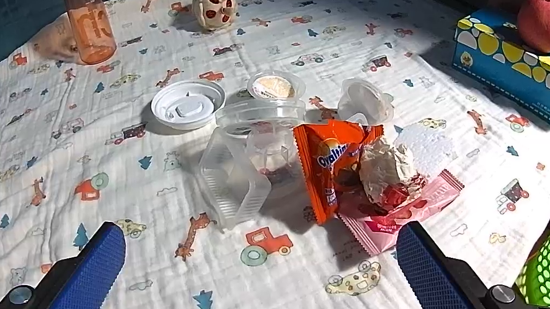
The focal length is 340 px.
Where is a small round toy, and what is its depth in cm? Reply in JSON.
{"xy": [214, 5], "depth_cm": 56.7}
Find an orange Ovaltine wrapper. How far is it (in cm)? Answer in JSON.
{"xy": [329, 147], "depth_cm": 25.2}
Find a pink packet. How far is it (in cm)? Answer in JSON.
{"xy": [374, 228], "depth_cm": 25.3}
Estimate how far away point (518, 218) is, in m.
0.253
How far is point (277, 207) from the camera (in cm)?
30.5
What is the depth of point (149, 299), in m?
0.240
